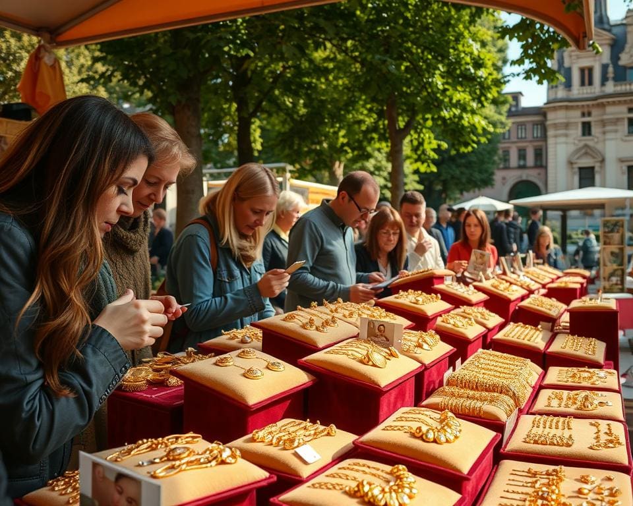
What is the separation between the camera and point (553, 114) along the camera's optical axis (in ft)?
144

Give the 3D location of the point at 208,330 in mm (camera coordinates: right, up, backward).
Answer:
(-464, -333, -2723)

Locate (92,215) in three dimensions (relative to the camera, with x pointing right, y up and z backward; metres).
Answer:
(-0.45, 0.08, -1.28)

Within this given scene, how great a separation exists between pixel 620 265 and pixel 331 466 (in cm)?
658

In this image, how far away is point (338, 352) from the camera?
1.99 meters

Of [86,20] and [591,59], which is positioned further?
[591,59]

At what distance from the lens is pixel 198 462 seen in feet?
4.09

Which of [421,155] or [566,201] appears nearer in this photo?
[421,155]

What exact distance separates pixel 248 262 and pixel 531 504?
5.75 feet

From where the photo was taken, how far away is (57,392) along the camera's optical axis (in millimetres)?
1185

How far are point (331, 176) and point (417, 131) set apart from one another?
5622 mm

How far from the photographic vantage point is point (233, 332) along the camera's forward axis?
96.3 inches

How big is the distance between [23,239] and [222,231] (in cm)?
156

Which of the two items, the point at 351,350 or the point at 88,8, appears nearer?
the point at 351,350

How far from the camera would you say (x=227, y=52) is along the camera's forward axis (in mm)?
7055

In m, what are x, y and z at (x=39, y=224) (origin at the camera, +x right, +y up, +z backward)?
(-0.54, 0.05, -1.23)

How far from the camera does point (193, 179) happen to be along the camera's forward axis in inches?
293

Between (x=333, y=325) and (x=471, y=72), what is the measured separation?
9.15 metres

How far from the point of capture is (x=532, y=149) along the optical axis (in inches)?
1967

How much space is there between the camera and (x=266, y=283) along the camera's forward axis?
2602 mm

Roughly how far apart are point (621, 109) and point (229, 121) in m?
36.8

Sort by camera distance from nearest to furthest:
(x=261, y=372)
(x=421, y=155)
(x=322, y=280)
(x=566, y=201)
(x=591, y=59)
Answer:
(x=261, y=372) < (x=322, y=280) < (x=421, y=155) < (x=566, y=201) < (x=591, y=59)

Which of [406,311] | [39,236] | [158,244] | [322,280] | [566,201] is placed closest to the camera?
[39,236]
